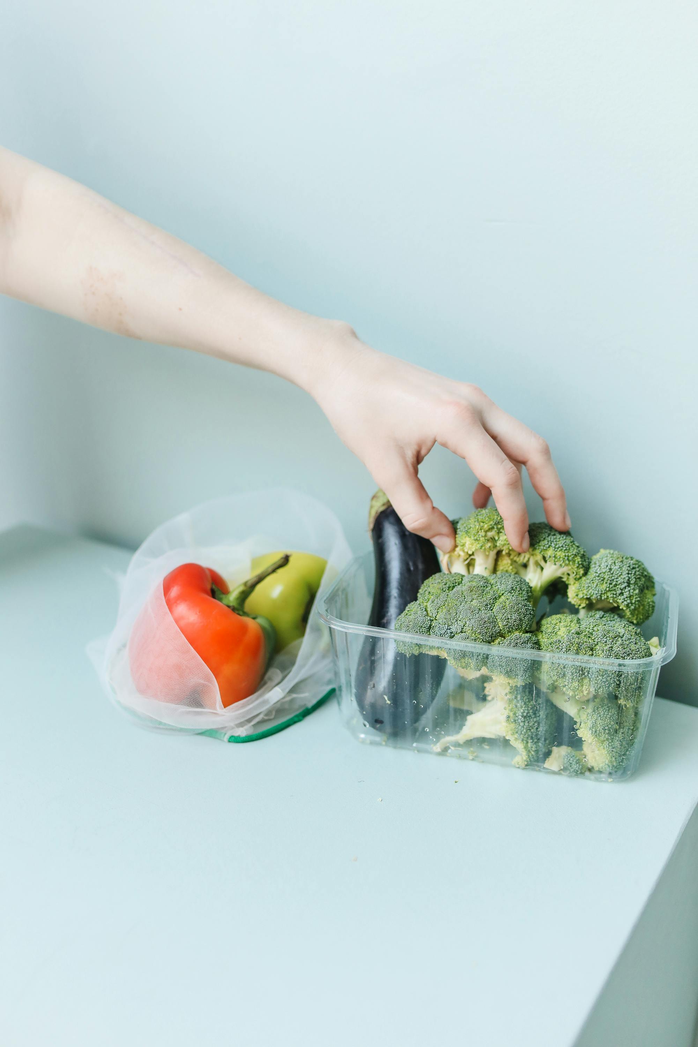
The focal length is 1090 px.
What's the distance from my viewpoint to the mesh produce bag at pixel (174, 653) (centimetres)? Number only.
68.9
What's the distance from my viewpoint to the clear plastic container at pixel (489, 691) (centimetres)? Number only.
64.1
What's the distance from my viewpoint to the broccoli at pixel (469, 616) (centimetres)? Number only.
63.5
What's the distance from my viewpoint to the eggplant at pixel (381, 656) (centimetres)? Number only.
66.0
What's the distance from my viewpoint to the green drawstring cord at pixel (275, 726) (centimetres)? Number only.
69.8
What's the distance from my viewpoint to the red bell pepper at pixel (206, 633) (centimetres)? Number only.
68.8
